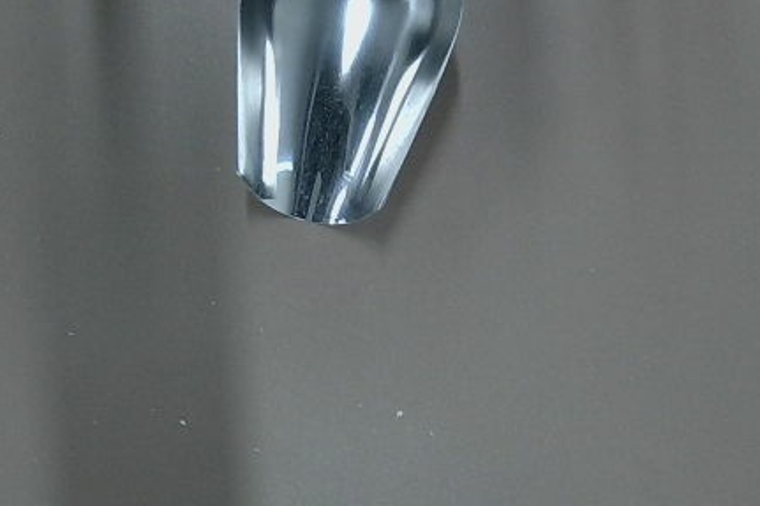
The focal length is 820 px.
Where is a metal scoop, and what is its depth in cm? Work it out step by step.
Location: (350, 48)
Endpoints: (238, 21), (460, 31)
Span in the image = sqrt((460 - 238)^2 + (31 - 21)^2) = 222 px
Real span: about 9.4 cm
Distance from the camera = focal length * real span / span in the image = 820 * 9.4 / 222 = 34.7 cm
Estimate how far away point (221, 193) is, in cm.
38.1
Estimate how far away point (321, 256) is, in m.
0.379
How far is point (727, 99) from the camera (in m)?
0.376
